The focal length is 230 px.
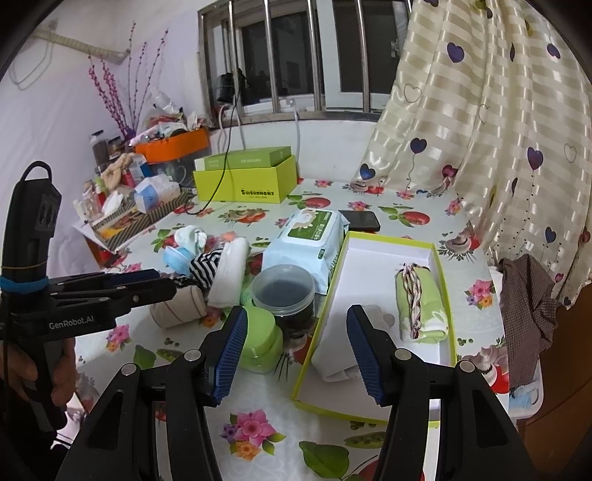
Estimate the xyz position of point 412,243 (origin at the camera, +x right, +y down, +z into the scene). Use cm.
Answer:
(19.4, -1.3, 34.3)

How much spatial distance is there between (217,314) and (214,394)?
244mm

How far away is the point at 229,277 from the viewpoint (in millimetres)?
294

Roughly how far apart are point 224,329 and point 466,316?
311 millimetres

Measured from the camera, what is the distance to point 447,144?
0.415 m

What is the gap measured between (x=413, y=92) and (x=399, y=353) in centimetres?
59.5

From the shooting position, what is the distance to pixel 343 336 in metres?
0.220

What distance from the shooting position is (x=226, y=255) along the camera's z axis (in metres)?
0.318

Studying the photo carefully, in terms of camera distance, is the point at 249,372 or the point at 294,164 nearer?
the point at 249,372

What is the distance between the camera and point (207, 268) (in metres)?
0.328

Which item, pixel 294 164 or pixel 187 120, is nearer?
pixel 294 164

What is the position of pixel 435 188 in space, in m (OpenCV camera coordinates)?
(0.389, -0.176, 0.530)

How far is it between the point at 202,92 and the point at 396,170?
72.3cm

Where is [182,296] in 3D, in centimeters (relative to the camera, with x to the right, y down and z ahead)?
(-14.4, 5.7, 26.1)

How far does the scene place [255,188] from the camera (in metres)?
0.560

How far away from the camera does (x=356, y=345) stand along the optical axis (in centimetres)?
9.8

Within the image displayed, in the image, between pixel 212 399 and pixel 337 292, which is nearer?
pixel 212 399

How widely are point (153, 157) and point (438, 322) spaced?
887mm

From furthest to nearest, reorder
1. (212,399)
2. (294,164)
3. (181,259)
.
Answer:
(294,164) → (181,259) → (212,399)

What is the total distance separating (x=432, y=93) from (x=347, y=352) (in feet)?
1.749

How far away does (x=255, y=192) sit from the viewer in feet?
1.862

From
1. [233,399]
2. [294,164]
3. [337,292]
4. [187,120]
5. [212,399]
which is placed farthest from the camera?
[187,120]

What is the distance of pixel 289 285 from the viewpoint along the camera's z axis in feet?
0.837
